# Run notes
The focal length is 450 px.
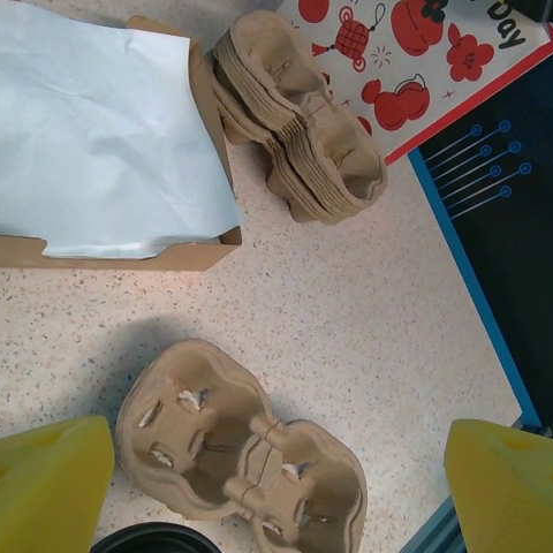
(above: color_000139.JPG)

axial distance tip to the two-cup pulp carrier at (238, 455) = 15.2 cm
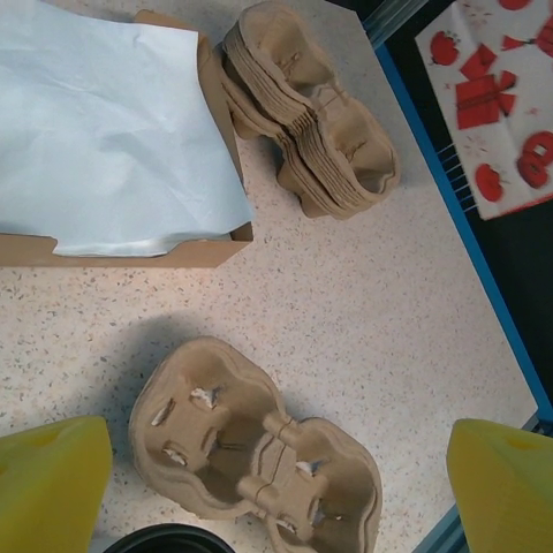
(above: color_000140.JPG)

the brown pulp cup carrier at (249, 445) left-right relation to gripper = left
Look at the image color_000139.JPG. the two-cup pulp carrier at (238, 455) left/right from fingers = left by 2.8 cm
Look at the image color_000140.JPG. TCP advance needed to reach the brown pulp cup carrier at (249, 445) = 15.8 cm
